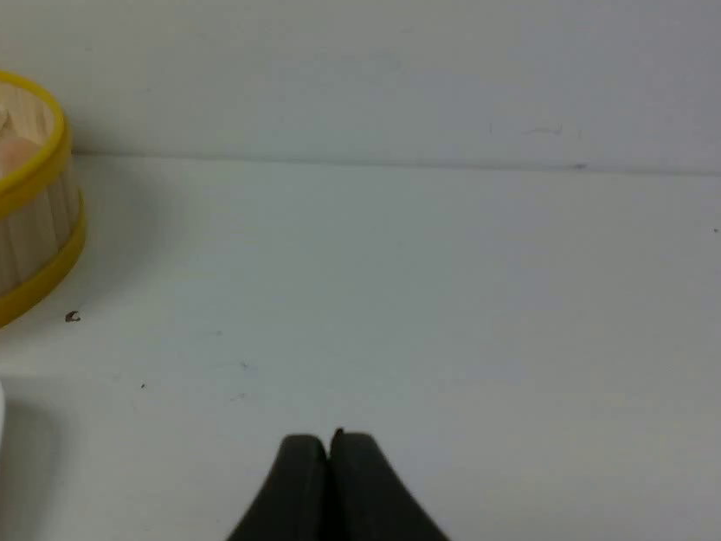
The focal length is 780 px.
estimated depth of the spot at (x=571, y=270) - 45.3 cm.
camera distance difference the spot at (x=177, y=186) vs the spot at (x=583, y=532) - 23.6 cm.
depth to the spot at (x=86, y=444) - 31.9 cm.
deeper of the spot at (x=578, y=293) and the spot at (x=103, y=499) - The spot at (x=578, y=293).
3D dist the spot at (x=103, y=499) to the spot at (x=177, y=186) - 27.7 cm.
